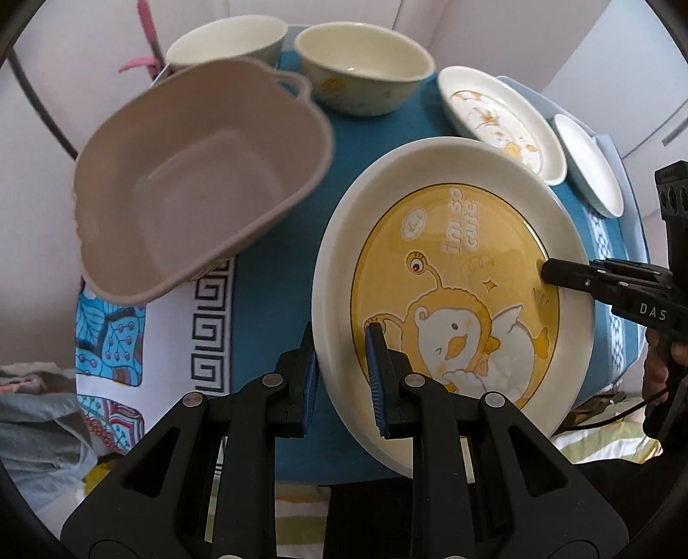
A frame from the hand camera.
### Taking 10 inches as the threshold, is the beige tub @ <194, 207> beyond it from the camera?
No

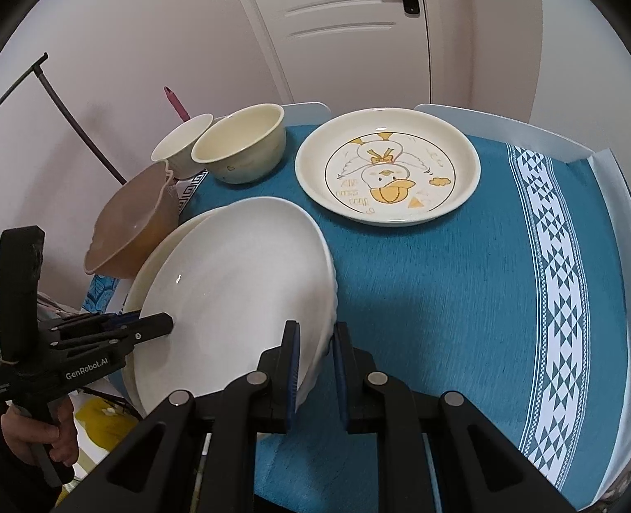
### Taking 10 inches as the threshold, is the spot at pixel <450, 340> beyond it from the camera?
No

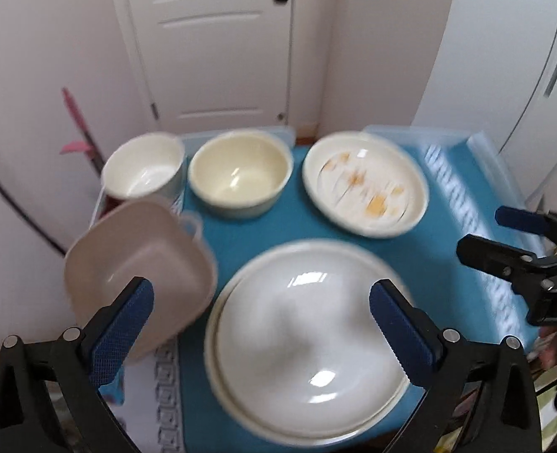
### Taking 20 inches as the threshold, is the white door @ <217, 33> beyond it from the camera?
Yes

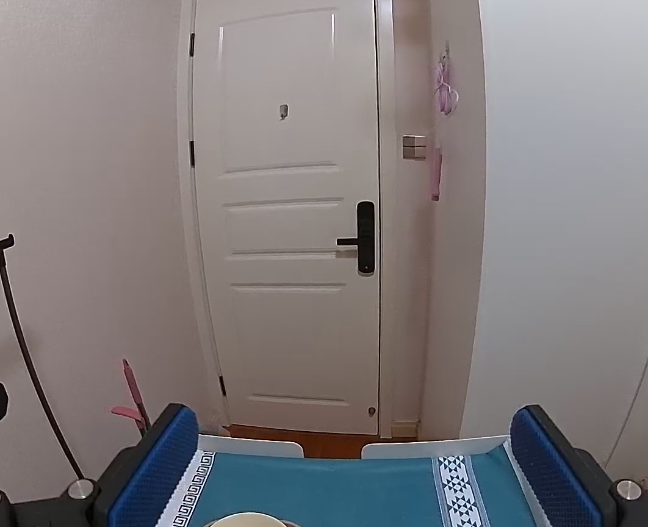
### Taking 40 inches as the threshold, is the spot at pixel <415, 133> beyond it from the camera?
Yes

